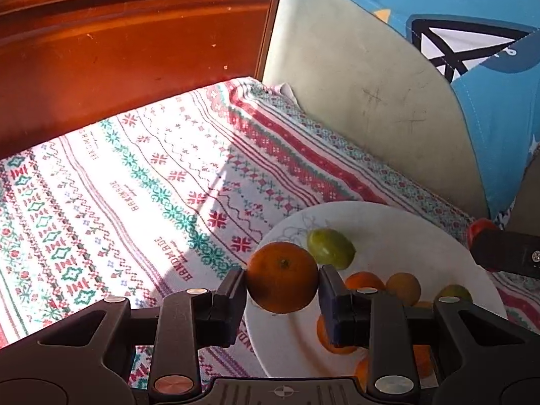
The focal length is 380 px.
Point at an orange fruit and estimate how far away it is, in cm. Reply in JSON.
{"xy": [280, 274], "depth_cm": 13.6}
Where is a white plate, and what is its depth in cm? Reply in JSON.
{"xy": [392, 240], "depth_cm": 29.8}
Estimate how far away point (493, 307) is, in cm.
25.2
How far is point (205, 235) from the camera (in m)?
0.27
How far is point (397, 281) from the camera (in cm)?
24.3
